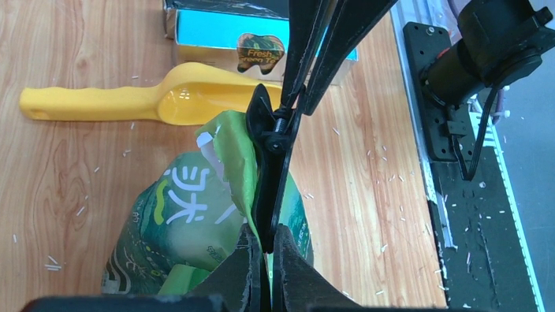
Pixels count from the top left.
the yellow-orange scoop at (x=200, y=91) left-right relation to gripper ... left
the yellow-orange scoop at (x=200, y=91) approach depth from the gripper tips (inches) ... 7
